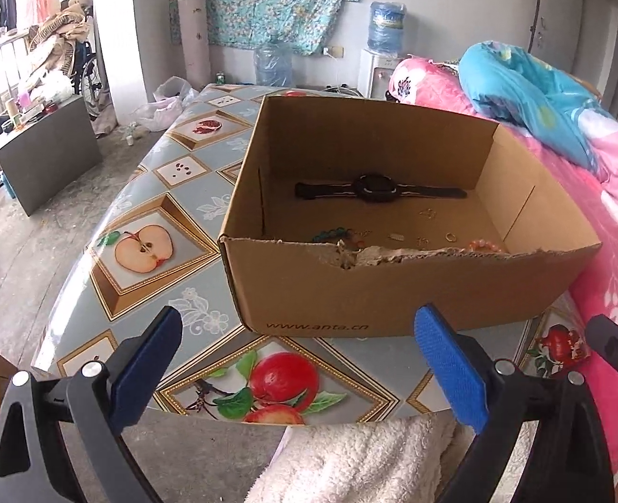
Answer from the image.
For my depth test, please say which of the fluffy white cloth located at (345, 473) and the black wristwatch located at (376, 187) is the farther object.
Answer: The black wristwatch.
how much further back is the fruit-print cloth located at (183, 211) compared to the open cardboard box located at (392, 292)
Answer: 14.3 centimeters.
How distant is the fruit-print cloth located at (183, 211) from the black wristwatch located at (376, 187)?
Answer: 23.2 centimeters.
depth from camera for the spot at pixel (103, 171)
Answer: 120.8 centimeters.
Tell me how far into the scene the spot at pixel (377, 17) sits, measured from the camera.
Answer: 146.2 centimeters.
